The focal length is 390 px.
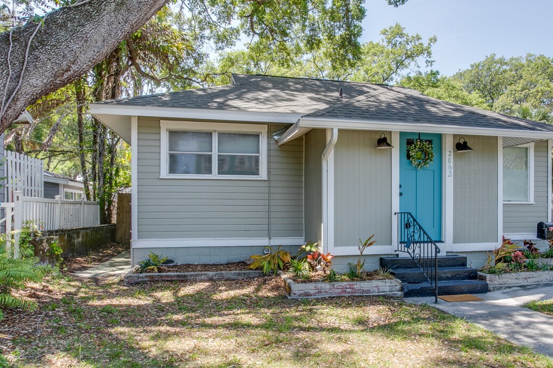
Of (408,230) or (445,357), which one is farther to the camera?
(408,230)

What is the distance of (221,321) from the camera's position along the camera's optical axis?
4.69 m

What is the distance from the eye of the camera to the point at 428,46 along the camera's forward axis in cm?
2420

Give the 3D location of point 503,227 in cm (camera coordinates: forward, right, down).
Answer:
(821, 506, 96)

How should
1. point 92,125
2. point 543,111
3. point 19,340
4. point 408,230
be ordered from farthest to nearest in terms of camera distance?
point 543,111 → point 92,125 → point 408,230 → point 19,340

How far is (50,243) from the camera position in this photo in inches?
314

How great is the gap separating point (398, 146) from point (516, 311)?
10.7 feet

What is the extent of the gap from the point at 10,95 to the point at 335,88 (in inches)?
268

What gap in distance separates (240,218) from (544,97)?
33.9m

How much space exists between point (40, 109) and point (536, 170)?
17459 mm

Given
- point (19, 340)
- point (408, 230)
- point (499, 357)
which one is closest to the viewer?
point (499, 357)

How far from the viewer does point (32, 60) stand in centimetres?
589

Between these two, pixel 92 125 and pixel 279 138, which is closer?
pixel 279 138

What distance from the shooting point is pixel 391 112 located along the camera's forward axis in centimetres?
685

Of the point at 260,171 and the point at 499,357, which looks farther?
the point at 260,171

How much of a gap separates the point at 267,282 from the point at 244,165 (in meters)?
2.59

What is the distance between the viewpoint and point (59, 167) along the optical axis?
1840 inches

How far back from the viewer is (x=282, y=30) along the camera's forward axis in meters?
13.7

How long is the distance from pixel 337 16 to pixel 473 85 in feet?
97.8

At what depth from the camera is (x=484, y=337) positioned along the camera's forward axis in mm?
3843

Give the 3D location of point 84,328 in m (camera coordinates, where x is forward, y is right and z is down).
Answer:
(4.37, -2.04, 1.57)

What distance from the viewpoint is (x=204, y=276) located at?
721 cm

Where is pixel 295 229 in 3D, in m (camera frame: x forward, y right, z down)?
(8.28, 0.43, 0.98)
